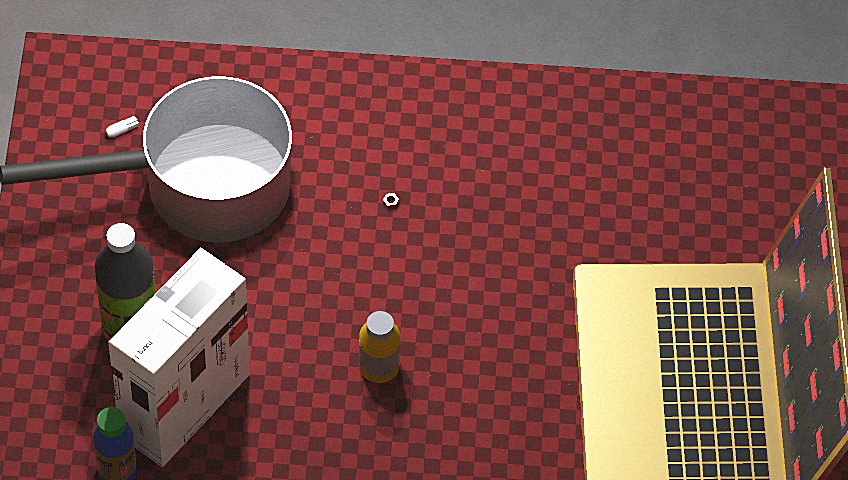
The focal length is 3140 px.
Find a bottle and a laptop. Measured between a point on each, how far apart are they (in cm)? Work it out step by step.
Bottle: pixel (379, 348), depth ≈ 347.3 cm
Laptop: pixel (718, 361), depth ≈ 354.2 cm
Difference across the image ≈ 38.2 cm
Depth difference = 354.2 - 347.3 = 6.9 cm
Straight-line distance = sqrt(difference across the image^2 + depth difference^2) = sqrt(38.2^2 + 6.9^2) = 38.8 cm
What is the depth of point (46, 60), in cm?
375.6
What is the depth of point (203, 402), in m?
3.459
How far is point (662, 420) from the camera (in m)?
3.501
